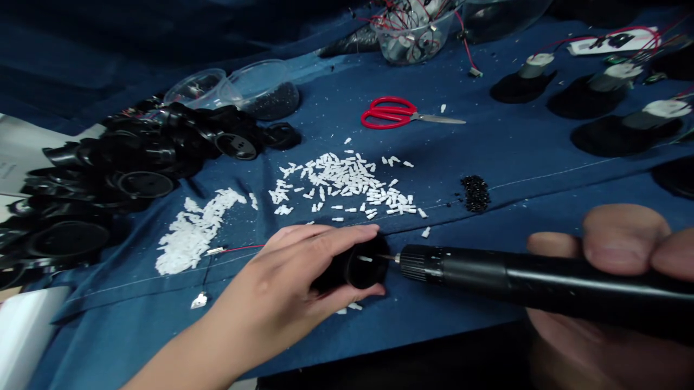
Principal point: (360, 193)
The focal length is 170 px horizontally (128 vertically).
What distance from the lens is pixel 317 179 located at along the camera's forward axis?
0.776 ft

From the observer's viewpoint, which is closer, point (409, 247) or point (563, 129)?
point (409, 247)

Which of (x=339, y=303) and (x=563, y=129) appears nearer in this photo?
(x=339, y=303)

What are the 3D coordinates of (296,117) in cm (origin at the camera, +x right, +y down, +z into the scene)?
(-11.7, -18.4, 31.0)

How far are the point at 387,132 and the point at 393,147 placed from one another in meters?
0.037

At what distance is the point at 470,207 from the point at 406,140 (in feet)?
0.463

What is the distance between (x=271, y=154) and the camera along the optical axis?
10.97 inches

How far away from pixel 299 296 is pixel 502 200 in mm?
210

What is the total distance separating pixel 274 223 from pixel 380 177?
16.0 centimetres

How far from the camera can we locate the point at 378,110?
264 mm

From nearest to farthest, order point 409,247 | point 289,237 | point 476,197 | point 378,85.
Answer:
point 409,247
point 289,237
point 476,197
point 378,85

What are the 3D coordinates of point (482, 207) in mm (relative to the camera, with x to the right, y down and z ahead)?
(125, 19, 175)

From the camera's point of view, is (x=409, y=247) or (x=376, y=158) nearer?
(x=409, y=247)

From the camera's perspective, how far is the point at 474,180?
0.190 m

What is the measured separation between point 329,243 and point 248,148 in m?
0.263

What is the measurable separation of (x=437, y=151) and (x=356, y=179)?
114 mm

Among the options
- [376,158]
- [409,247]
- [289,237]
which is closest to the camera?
[409,247]

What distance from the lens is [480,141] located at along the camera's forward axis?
0.696ft

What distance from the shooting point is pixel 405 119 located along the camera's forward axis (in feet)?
0.818

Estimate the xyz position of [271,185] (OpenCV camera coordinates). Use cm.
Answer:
(-12.9, -1.5, 24.6)

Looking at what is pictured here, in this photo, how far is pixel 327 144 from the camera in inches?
10.36

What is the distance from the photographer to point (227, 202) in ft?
0.834

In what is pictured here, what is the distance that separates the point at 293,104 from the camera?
0.311 meters
